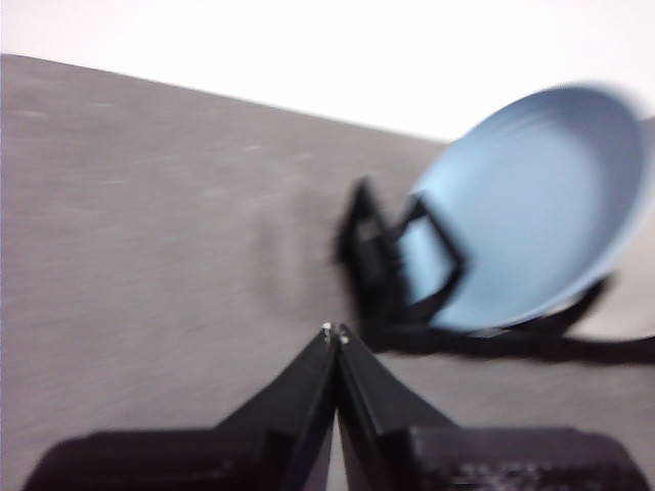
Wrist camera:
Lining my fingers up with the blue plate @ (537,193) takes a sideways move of 15.6cm to the right.
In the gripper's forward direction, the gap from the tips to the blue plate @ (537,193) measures 23.6cm.
